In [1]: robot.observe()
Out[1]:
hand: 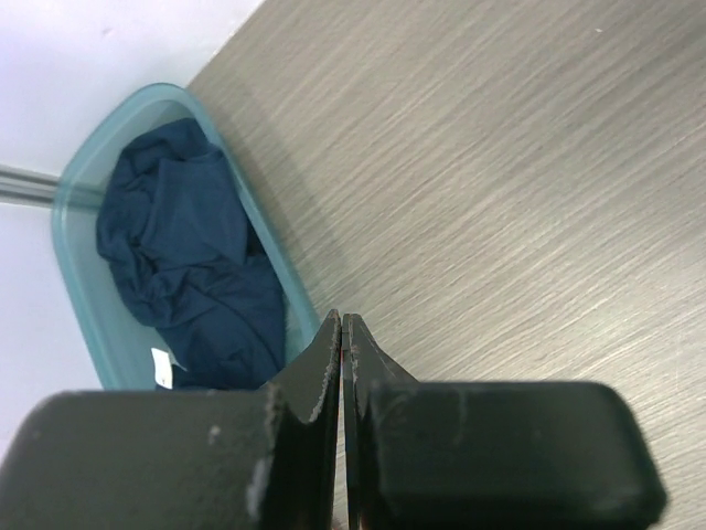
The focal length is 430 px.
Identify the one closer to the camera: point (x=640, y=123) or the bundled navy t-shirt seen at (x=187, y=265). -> Out of point (x=640, y=123) and the bundled navy t-shirt seen at (x=187, y=265), closest to the camera is point (x=640, y=123).
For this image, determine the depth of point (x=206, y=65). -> From where the picture was taken, point (x=206, y=65) is about 49.8 cm away.
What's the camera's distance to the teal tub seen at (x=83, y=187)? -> Relative to the camera, the teal tub seen at (x=83, y=187) sits at a depth of 50.4 cm.
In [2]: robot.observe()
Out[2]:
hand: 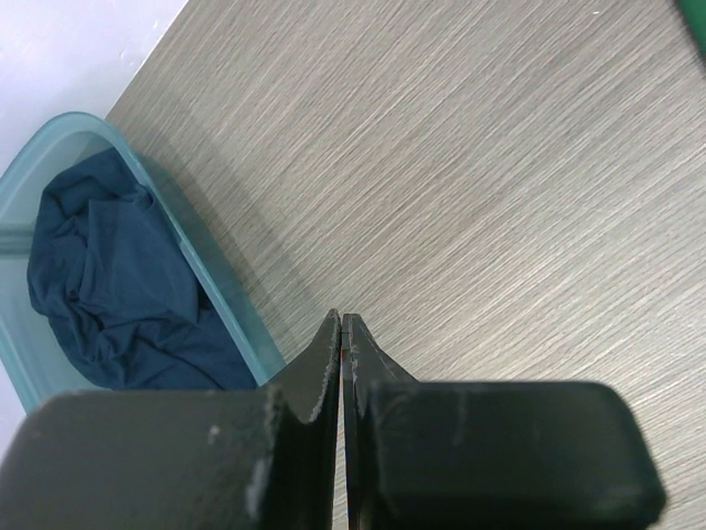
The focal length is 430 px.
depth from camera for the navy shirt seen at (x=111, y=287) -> The navy shirt seen at (x=111, y=287) appears at a camera distance of 38.6 cm.
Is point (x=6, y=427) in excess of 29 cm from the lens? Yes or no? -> Yes.
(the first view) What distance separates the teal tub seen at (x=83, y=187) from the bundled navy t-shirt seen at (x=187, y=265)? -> The direct distance between the teal tub seen at (x=83, y=187) and the bundled navy t-shirt seen at (x=187, y=265) works out to 17.9 cm.
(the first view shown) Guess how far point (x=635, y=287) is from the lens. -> Seen from the camera, point (x=635, y=287) lies at a depth of 31.8 cm.
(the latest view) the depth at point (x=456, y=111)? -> The camera's distance to point (x=456, y=111) comes out to 30.6 cm.
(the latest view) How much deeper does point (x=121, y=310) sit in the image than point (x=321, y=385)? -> Along the optical axis, point (x=121, y=310) is offset behind point (x=321, y=385) by 30.2 cm.
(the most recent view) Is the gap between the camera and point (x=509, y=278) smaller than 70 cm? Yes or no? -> Yes.
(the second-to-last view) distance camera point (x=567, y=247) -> The estimated depth of point (x=567, y=247) from the camera is 33.8 cm.
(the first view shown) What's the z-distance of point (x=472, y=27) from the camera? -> Measured from the camera, point (x=472, y=27) is 37.3 cm away.
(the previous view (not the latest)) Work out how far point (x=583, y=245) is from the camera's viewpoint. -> The depth of point (x=583, y=245) is 33.4 cm.
